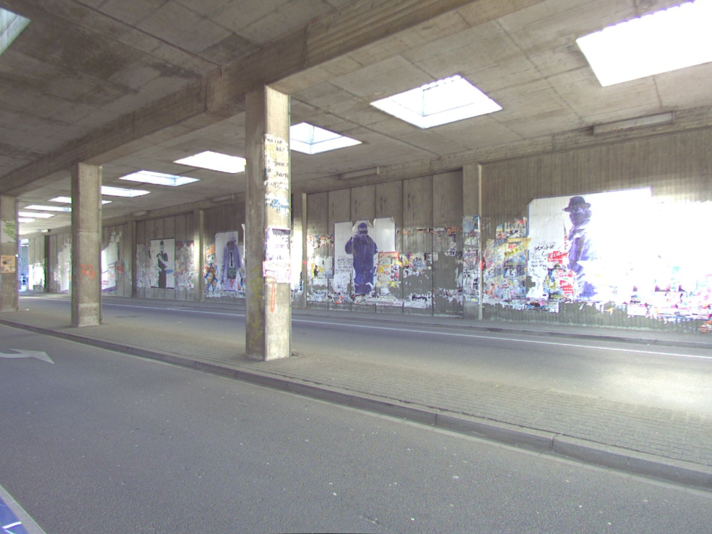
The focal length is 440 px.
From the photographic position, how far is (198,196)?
20010 millimetres

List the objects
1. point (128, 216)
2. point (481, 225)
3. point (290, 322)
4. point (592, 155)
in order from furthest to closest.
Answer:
point (128, 216) > point (481, 225) > point (592, 155) > point (290, 322)

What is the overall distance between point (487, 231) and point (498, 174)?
1594 millimetres

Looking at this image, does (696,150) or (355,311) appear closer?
(696,150)

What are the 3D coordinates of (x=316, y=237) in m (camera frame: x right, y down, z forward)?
(-1.55, -1.12, 17.07)

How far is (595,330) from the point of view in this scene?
10996 millimetres

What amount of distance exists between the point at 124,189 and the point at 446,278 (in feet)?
43.9

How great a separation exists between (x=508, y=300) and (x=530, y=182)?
10.6 ft

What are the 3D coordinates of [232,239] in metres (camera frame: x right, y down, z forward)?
(-5.77, -1.24, 20.35)

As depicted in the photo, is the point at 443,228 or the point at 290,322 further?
the point at 443,228

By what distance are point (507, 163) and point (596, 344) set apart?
5.60 metres

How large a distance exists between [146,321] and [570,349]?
11756 mm

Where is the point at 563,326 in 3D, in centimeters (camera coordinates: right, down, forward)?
(518, 146, 1149)

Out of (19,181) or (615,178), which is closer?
(615,178)

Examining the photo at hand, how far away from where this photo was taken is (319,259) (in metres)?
17.1

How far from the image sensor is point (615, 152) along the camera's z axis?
37.1 ft

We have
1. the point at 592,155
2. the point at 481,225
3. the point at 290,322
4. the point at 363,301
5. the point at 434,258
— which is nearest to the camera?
the point at 290,322

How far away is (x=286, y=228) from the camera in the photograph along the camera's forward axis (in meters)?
6.86

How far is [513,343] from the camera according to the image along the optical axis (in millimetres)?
9348

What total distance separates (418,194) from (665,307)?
713cm

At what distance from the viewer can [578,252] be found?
11.8 metres

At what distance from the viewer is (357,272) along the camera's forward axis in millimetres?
16012

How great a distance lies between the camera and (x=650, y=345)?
369 inches
